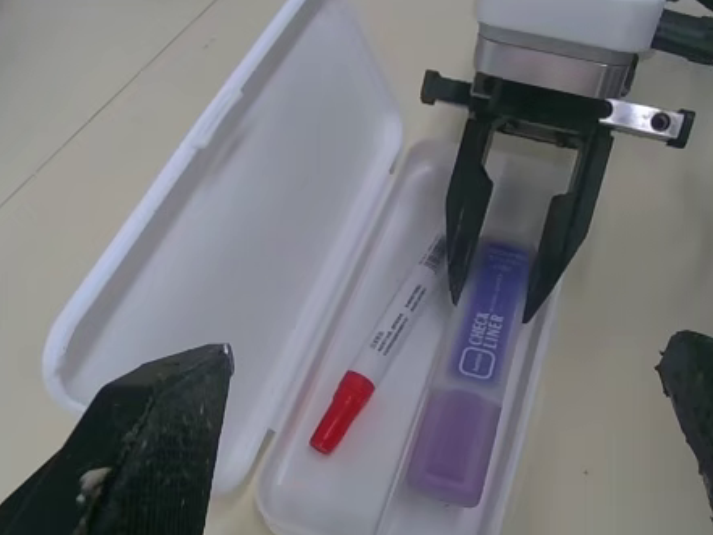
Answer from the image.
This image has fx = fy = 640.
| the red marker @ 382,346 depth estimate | 9.8 inches |
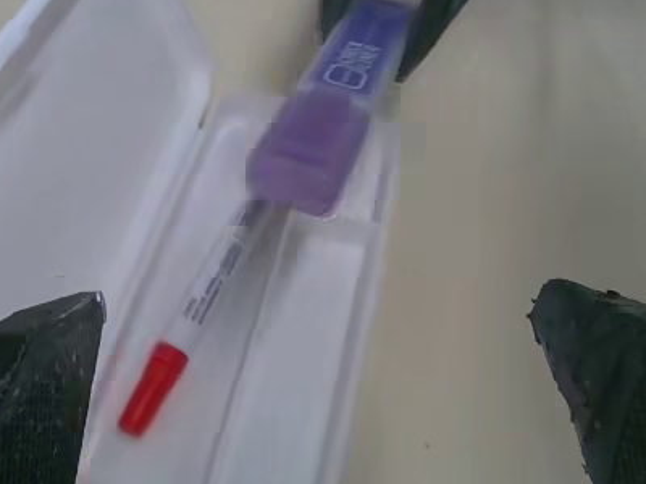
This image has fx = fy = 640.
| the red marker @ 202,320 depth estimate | 8.7 inches |
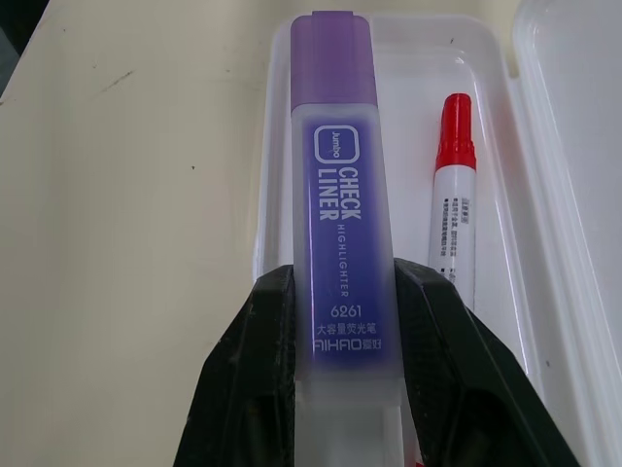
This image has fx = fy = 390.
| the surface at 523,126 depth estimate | 5.4 inches |
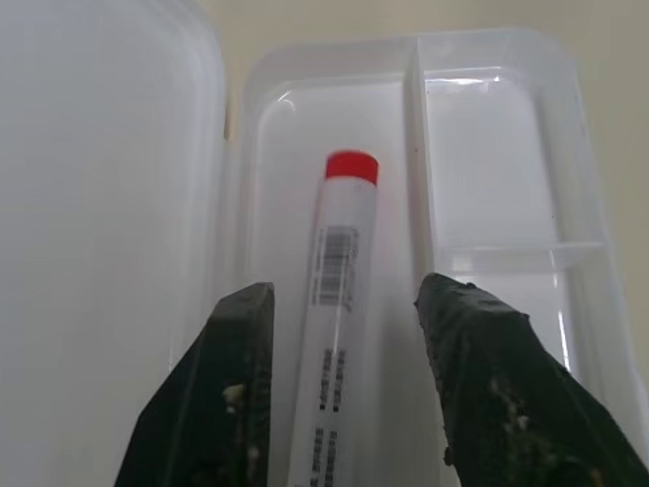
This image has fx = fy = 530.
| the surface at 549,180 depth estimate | 5.3 inches |
